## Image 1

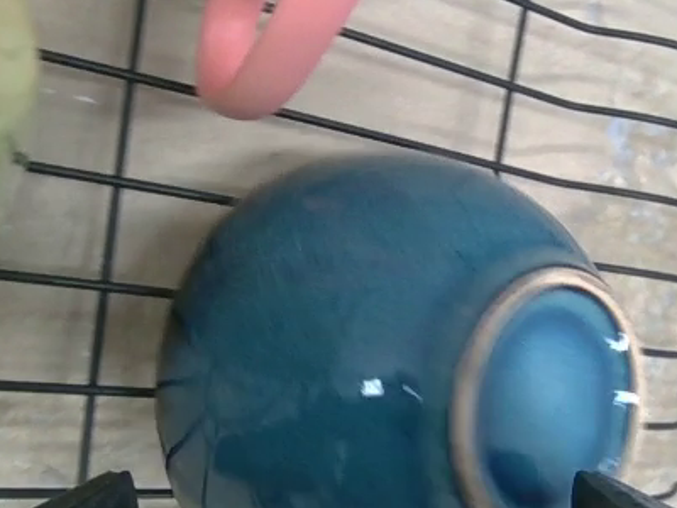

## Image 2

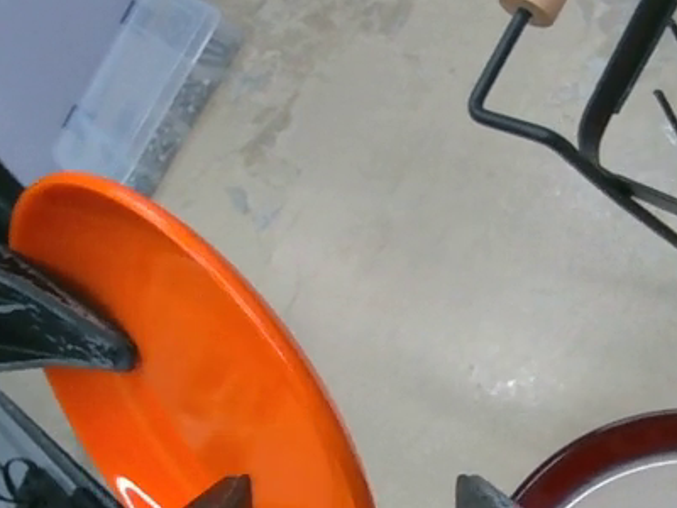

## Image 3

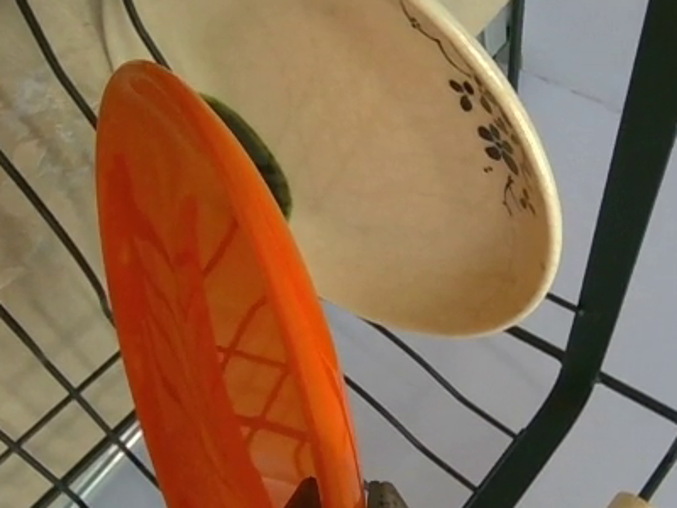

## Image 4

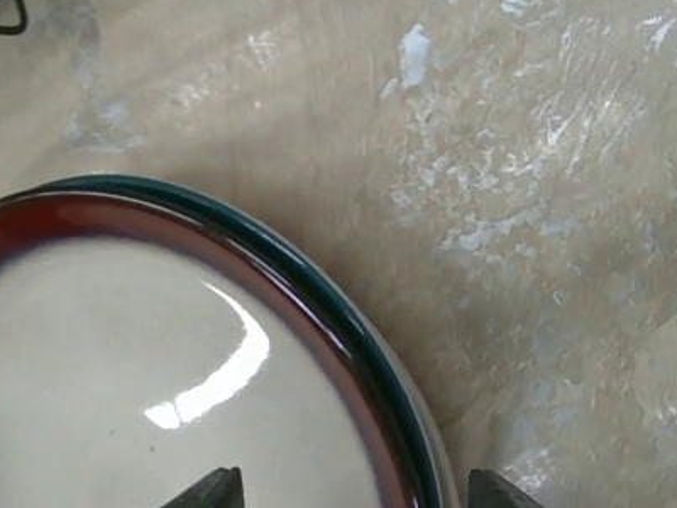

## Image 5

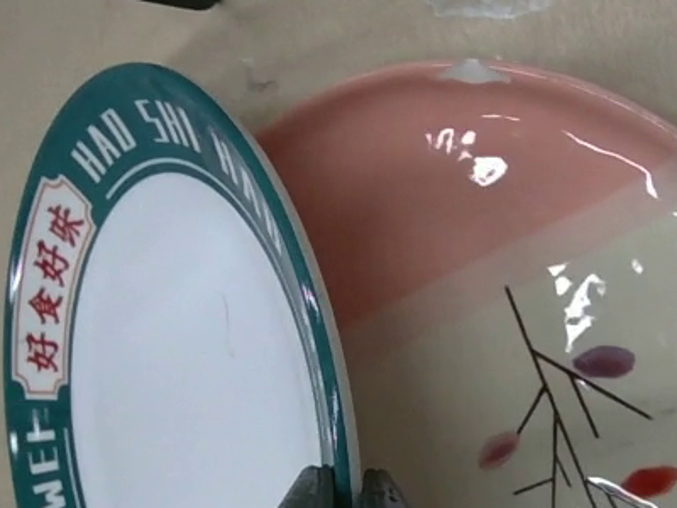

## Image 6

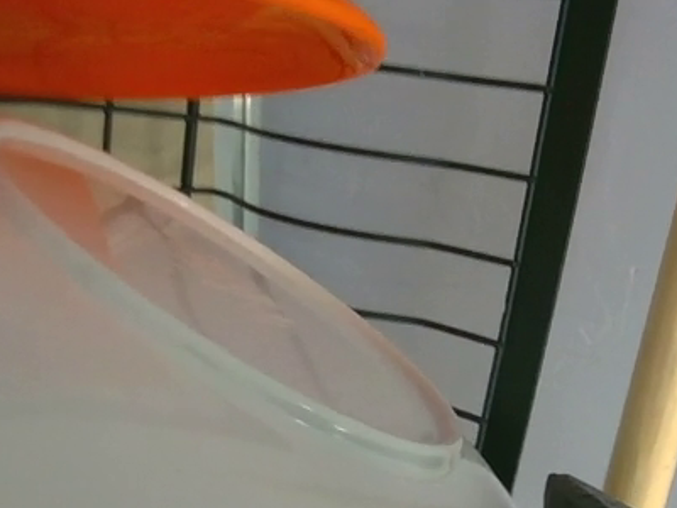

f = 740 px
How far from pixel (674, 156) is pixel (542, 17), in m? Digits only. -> 0.074
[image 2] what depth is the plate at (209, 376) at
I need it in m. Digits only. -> 0.210
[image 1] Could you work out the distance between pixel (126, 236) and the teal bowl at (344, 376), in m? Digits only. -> 0.095
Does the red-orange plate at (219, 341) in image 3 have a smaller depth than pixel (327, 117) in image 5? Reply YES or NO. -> YES
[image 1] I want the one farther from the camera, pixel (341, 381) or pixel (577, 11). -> pixel (577, 11)
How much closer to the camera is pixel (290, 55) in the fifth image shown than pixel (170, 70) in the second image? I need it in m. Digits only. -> 0.444
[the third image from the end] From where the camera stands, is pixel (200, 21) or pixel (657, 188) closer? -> pixel (657, 188)
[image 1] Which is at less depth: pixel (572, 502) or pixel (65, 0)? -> pixel (572, 502)
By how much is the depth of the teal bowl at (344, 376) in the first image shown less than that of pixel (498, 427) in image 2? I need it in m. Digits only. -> 0.255
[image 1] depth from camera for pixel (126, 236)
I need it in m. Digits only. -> 0.203
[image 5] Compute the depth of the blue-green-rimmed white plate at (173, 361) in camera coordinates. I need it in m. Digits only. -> 0.216
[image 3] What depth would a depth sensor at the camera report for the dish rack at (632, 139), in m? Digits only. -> 0.191
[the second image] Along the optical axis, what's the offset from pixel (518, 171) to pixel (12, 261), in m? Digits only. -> -0.213
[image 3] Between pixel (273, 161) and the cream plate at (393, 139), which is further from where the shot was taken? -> pixel (273, 161)
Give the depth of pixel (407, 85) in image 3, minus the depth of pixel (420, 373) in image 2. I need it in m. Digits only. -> -0.246
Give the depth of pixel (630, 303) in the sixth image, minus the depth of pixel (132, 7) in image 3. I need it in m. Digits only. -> 0.081
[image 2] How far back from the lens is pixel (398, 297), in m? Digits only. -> 0.463
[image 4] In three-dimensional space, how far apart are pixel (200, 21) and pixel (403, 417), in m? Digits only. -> 0.135
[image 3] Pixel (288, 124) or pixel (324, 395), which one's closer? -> pixel (324, 395)
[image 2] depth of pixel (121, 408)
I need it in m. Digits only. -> 0.247
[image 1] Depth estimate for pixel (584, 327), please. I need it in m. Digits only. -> 0.143
